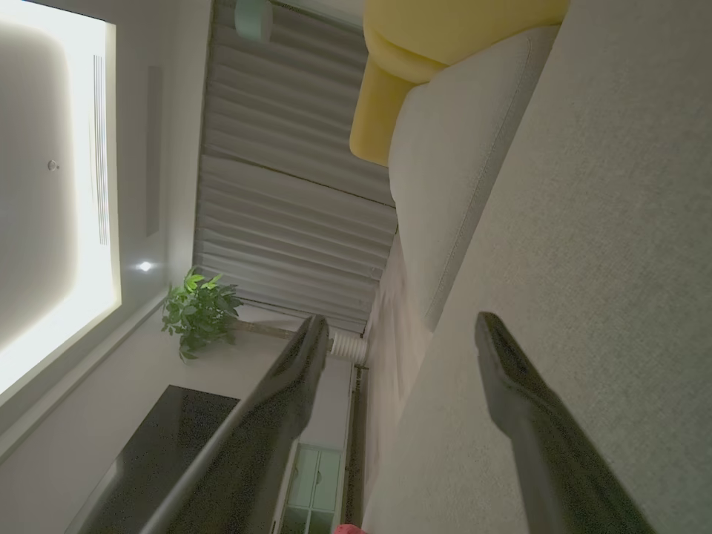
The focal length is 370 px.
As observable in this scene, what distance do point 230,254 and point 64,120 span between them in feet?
6.525

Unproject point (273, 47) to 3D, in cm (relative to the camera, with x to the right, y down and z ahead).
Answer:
(-73.5, -197.9, 351.9)

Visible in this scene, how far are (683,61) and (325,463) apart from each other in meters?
2.668

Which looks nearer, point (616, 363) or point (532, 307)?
point (616, 363)

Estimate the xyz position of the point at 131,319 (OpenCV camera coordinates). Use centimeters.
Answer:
(-217.1, 51.7, 373.5)

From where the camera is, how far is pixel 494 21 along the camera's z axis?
2.198 feet

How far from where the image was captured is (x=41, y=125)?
2350mm

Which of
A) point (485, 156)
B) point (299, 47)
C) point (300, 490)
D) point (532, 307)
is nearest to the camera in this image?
point (532, 307)

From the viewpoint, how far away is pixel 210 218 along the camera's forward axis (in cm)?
412.3

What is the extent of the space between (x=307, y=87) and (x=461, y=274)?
3665 mm

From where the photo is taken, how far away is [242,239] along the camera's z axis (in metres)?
4.195

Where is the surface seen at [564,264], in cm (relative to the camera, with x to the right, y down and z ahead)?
(13.0, -0.2, 21.6)

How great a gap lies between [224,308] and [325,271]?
1163mm

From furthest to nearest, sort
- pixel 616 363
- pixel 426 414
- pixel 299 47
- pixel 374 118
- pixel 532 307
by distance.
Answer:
pixel 299 47 > pixel 374 118 > pixel 426 414 > pixel 532 307 > pixel 616 363

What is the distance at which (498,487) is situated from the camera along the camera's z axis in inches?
8.57

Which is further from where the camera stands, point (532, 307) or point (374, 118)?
point (374, 118)

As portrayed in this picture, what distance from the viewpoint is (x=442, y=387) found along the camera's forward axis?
0.364m

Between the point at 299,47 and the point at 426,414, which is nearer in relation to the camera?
the point at 426,414

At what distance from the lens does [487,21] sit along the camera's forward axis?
691mm

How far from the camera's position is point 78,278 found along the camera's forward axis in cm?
289.7

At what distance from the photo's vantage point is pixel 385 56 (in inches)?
68.92

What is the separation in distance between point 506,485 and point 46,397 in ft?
11.496

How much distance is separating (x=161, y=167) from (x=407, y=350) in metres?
3.116
